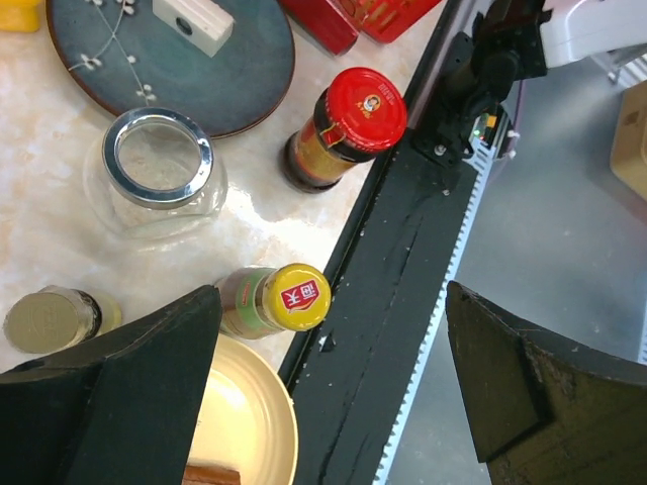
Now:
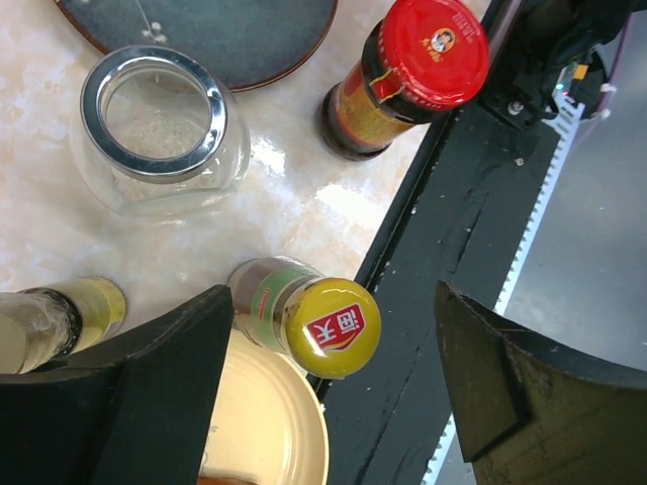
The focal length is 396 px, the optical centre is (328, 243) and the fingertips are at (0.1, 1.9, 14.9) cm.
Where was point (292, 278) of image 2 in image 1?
[270, 270]
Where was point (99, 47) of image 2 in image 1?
[102, 105]
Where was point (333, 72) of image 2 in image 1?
[292, 122]
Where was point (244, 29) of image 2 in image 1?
[219, 90]
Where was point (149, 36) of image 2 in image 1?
[142, 96]
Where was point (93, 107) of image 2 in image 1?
[112, 150]
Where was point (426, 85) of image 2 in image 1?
[361, 134]
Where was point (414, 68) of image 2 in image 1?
[352, 122]
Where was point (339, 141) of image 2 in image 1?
[298, 177]
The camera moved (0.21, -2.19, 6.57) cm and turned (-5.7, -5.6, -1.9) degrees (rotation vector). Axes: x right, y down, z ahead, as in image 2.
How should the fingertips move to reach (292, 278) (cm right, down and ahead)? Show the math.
Same point in image 1: (270, 270)
Lens distortion: small
With the camera's turn undone = (270, 270) rotated by (5.7, 5.6, 1.9) degrees = (309, 229)
Parallax in y = 229 − 278 = -49 px
Pixels from centre = 229 − 243 = -14 px
Depth = (focal length × move down − pixels from centre × move ahead) ÷ parallax = (396 × (-2.19) − (-14) × 6.57) ÷ (-49) = (-867.24 − (-91.98)) ÷ (-49) = -775.26 ÷ (-49) = 15.8 cm
Right of the camera = (x − centre x) × depth ÷ focal length = (292 − 328) × 15.8 ÷ 396 = -1.4 cm
Down from the camera = (y − centre y) × depth ÷ focal length = (278 − 243) × 15.8 ÷ 396 = 1.4 cm
From the fingertips = (right, down, depth) − fingertips = (-1.4, 1.4, 15.8) − (0.1, 1.9, 14.9) = (-1.5, -0.5, 0.9) cm
Between the fingers? maybe
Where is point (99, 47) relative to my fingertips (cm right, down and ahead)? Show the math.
Same point in image 1: (102, 105)
Lens distortion: small
With the camera's turn undone = (102, 105) rotated by (5.7, 5.6, 1.9) degrees = (148, 60)
Parallax in x = 148 − 99 = 49 px
Pixels from centre = 148 − 328 = -180 px
Depth = (focal length × move right − pixels from centre × move ahead) ÷ parallax = (396 × 0.21 − (-180) × 6.57) ÷ 49 = (83.16 − (-1182.6)) ÷ 49 = 1265.76 ÷ 49 = 25.8 cm
Right of the camera ≈ -15.2 cm
Down from the camera ≈ -13.0 cm
From the fingertips = (right, down, depth) − fingertips = (-15.2, -13.0, 25.8) − (0.1, 1.9, 14.9) = (-15.3, -14.9, 10.9) cm
Between the fingers? no
